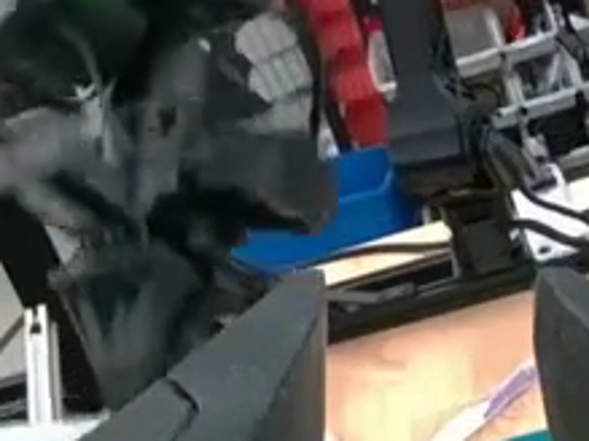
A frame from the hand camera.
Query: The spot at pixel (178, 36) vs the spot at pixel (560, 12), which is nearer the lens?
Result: the spot at pixel (178, 36)
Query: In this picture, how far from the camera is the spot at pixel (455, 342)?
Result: It's roughly 0.675 meters from the lens.
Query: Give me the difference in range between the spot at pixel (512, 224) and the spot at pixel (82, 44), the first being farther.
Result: Looks like 0.321 meters.
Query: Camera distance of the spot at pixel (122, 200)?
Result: It's roughly 0.353 meters from the lens.
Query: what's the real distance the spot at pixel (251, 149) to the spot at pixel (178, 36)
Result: Roughly 0.074 meters.
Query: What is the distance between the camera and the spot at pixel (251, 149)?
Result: It's about 0.383 meters away.
